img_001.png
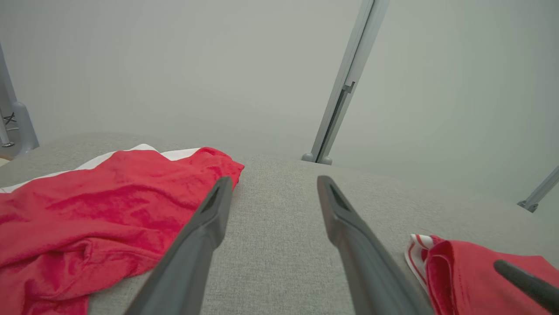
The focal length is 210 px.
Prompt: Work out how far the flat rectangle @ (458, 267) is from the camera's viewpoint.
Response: 7.6 inches.

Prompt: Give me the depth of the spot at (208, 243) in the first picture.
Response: 2.9 inches.

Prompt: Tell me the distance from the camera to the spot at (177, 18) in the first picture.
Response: 21.7 inches.

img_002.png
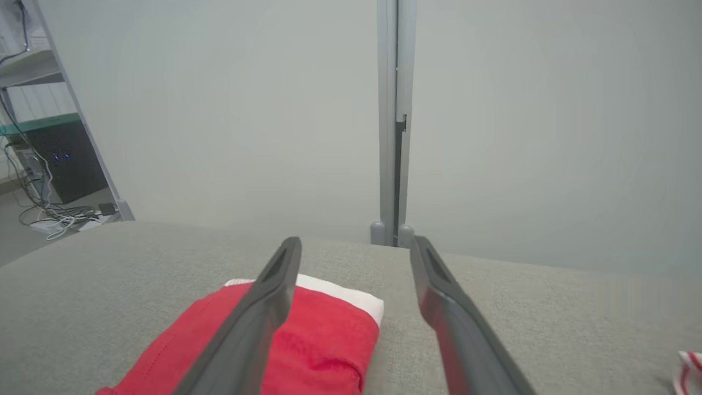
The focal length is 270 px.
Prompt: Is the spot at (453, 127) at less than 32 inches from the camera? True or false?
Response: True.

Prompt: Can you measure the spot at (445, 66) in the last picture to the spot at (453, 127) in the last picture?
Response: 4.5 inches.

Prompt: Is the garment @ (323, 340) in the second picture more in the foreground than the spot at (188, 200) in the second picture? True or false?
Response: True.

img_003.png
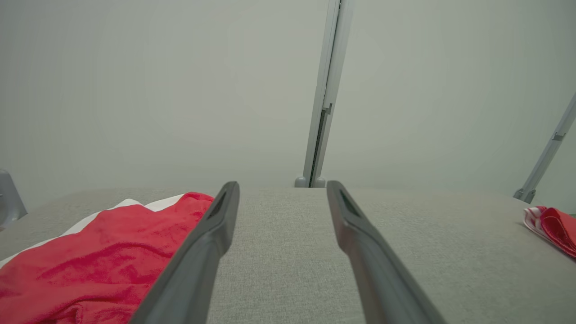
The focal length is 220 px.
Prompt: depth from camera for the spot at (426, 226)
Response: 14.2 inches.

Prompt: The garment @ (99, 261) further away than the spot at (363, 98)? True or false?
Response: False.

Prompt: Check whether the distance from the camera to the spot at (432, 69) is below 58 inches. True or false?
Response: True.

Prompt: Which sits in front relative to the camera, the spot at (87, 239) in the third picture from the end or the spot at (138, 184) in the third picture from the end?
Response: The spot at (87, 239) in the third picture from the end.

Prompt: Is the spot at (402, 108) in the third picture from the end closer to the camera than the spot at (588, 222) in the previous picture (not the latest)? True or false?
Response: False.

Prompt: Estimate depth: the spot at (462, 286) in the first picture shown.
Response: 7.3 inches.

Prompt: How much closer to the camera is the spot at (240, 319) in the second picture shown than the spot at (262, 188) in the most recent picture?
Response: 15.1 inches.

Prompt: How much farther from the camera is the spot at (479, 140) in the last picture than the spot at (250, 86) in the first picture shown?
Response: 7.5 inches.

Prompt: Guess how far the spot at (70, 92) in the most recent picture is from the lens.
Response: 23.0 inches.

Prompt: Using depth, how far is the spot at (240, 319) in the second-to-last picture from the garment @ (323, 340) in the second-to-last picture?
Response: 5.0 inches.

